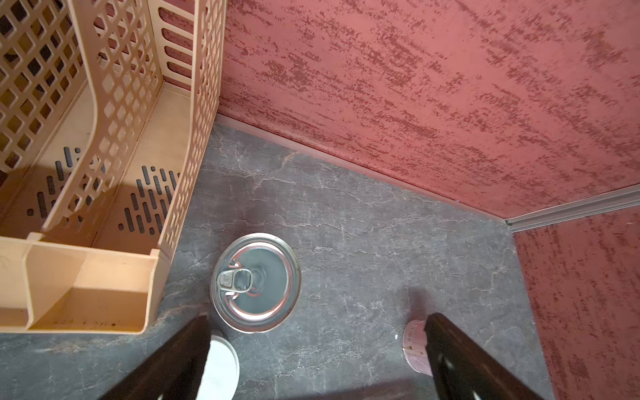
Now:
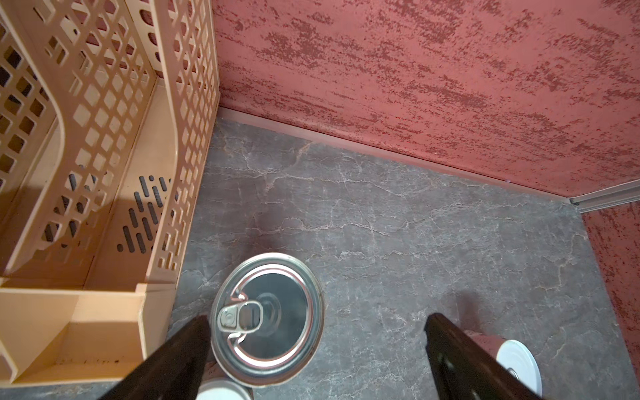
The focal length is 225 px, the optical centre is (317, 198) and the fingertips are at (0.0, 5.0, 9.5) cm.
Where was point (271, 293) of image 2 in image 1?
[260, 264]
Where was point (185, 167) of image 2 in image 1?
[190, 161]
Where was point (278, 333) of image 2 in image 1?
[263, 296]
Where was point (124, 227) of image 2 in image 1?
[126, 209]
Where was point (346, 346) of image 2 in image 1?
[315, 326]
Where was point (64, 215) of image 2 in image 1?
[84, 190]
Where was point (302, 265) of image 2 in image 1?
[285, 245]
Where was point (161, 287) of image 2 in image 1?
[165, 258]
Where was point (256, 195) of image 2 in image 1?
[245, 192]
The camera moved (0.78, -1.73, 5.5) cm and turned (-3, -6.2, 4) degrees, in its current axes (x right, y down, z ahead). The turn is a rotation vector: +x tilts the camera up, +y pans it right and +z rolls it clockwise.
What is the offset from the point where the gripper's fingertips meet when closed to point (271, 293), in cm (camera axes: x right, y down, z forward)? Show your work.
Match in image 1: (260, 264)
Lens distortion: small
With the camera's turn undone = (260, 264) rotated by (3, 6.2, -4) degrees = (290, 253)
Shift in y = 253 - 293 = -40 px
Pixels from centre = 253 - 198 = 55 px
Depth = (focal length · move down - pixels from centre · move ahead) / shift = (225 · (-1.73) - 55 · 5.5) / (-40) = (-389.25 - 302.5) / (-40) = -691.75 / (-40) = 17.3 cm
Right of the camera ≈ -3.6 cm
Down from the camera ≈ 6.8 cm
From the fingertips = (right, down, depth) - fingertips = (-3.6, 6.8, 17.3) - (0.0, 5.0, 9.5) = (-3.6, 1.8, 7.8) cm
Would the fingertips close on that exact spot? no
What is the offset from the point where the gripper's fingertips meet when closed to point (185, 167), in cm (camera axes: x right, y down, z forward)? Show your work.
Match in image 1: (190, 161)
Lens distortion: small
With the camera's turn undone = (190, 161) rotated by (3, 6.2, -4) degrees = (217, 159)
Shift in x = 217 - 185 = 32 px
Pixels from centre = 217 - 317 = -100 px
Depth = (focal length · move right - pixels from centre · move ahead) / shift = (225 · 0.78 - (-100) · 5.5) / 32 = (175.5 - (-550)) / 32 = 725.5 / 32 = 22.7 cm
Right of the camera ≈ -13.4 cm
Down from the camera ≈ -2.9 cm
From the fingertips = (right, down, depth) - fingertips = (-13.4, -2.9, 22.7) - (0.0, 5.0, 9.5) = (-13.4, -7.9, 13.2) cm
Would the fingertips close on that exact spot? no
